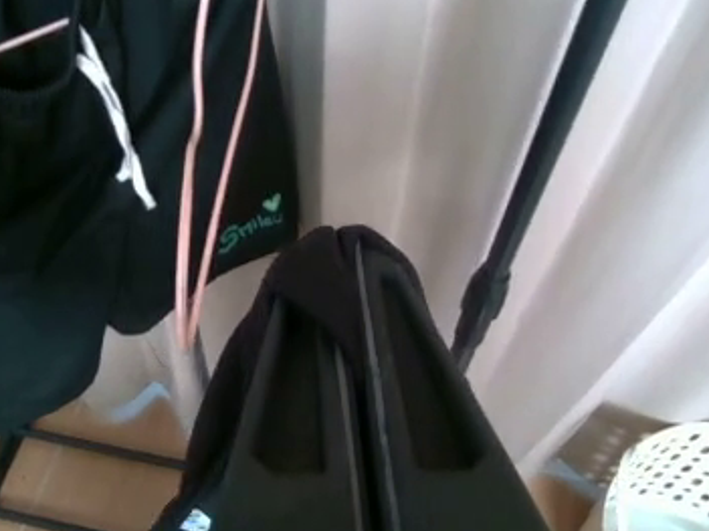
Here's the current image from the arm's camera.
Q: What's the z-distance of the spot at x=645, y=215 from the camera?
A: Estimated at 76.9 cm.
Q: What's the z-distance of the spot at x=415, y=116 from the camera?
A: Estimated at 72.6 cm.
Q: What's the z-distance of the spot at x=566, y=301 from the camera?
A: Estimated at 93.3 cm.
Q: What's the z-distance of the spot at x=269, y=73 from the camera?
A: Estimated at 62.6 cm.
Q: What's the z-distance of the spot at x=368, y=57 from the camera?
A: Estimated at 62.9 cm.
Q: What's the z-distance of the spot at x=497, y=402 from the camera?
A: Estimated at 118.3 cm.
